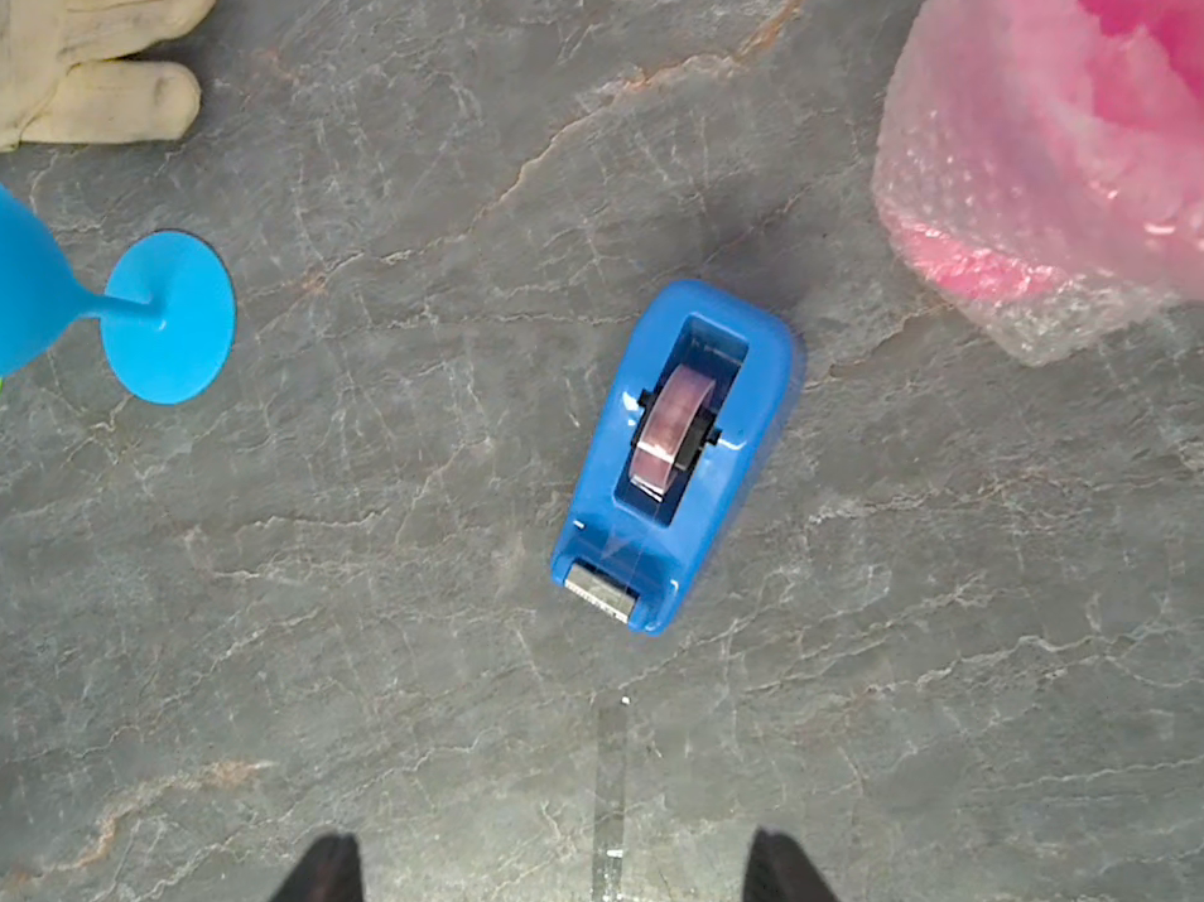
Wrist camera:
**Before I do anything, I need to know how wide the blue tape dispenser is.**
Close to 53 mm.

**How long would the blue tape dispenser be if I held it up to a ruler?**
110 mm.

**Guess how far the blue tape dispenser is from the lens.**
Looks like 281 mm.

